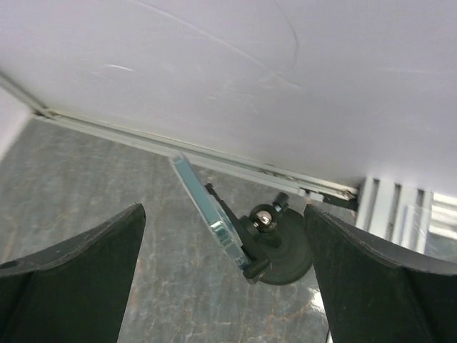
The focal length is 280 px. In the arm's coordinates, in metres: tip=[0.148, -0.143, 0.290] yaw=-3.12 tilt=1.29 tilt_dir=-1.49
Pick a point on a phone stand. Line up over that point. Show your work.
Phone stand: pixel (285, 265)
Going straight down, the gripper lands at: (250, 243)
Offset right in the image ≈ 0.026 m
Offset up in the image ≈ -0.004 m
Image right, in the arm's axes = (cos(yaw), sin(yaw)) = (cos(-3.12), sin(-3.12)) = (-1.000, -0.022)
Image up, in the arm's axes = (-sin(yaw), cos(yaw)) = (0.022, -1.000)
Move = offset right × image right + offset up × image up = 0.026 × (-1.000, -0.022) + (-0.004) × (0.022, -1.000) = (-0.026, 0.003) m
Goal = tip + move = (0.148, -0.143) + (-0.026, 0.003) = (0.122, -0.140) m
Length of the move = √((-0.026)² + 0.003²) = 0.026 m
Already lined up (within 0.02 m)? 0.026 ≥ 0.02, so no
